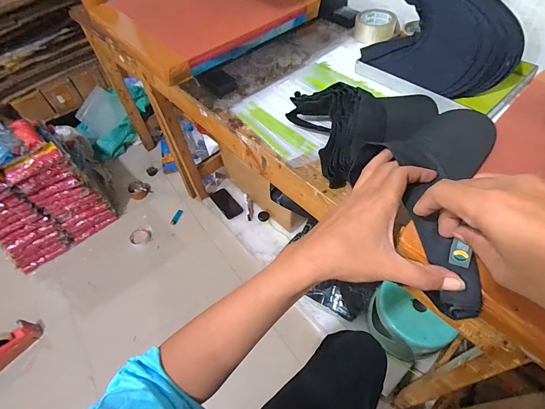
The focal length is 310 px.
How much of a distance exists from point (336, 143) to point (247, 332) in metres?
0.315

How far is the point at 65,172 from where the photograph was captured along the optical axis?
1158 millimetres

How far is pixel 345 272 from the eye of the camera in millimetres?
312

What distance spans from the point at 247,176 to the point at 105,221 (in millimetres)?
661

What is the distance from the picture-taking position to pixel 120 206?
4.845 ft

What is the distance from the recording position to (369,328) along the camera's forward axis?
1.029m

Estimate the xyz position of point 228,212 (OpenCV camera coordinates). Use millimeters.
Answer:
(-194, 34, 1382)

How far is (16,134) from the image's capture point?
1055 millimetres

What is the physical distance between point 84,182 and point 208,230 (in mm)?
518

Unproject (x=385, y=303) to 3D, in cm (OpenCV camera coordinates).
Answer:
(33.4, 29.3, 93.2)

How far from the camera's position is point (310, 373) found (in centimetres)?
60.7

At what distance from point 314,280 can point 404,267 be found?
0.086 meters

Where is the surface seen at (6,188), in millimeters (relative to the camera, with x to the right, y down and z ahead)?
(-874, -54, 1035)

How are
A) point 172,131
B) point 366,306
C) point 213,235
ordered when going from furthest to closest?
point 213,235 > point 172,131 > point 366,306

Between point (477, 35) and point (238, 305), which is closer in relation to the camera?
point (238, 305)

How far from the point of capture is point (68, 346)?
115.3 centimetres

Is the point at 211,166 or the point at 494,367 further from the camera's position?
the point at 211,166

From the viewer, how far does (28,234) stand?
1.195 meters

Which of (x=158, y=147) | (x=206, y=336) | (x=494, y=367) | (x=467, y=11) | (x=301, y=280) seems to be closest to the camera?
(x=301, y=280)

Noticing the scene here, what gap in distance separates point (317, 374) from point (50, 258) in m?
1.225

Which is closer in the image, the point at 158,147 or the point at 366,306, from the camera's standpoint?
the point at 366,306

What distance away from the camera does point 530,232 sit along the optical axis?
0.191 meters

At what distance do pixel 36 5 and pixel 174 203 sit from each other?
1.002 meters
